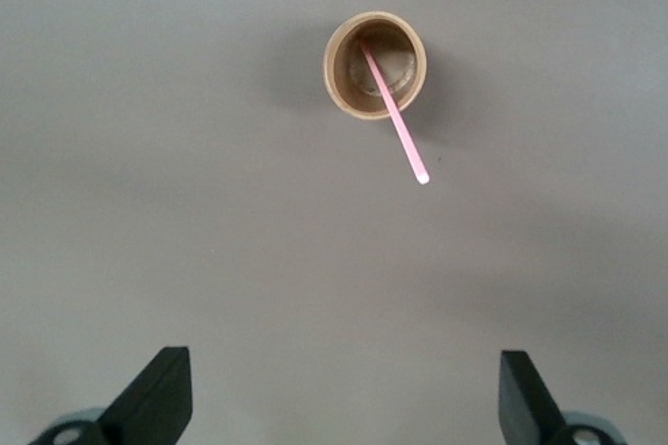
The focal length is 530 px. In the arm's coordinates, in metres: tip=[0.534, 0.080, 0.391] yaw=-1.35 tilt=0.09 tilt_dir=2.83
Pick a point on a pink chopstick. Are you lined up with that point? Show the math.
Pink chopstick: pixel (406, 141)
Going straight down, the gripper lands at: (388, 156)
Offset right in the image: about 0.019 m
Offset up in the image: about 0.036 m
Image right, in the arm's axes = (cos(yaw), sin(yaw)) = (cos(-1.35), sin(-1.35)) = (0.219, -0.976)
Image up, in the arm's axes = (-sin(yaw), cos(yaw)) = (0.976, 0.219)
Move = offset right * image right + offset up * image up = 0.019 * (0.219, -0.976) + 0.036 * (0.976, 0.219) = (0.039, -0.011) m
New position = tip + move = (0.534, 0.080) + (0.039, -0.011) = (0.573, 0.069) m
Distance to move = sqrt(0.039^2 + (-0.011)^2) = 0.041 m
Lined up (within 0.02 m)? 0.041 >= 0.02, so no
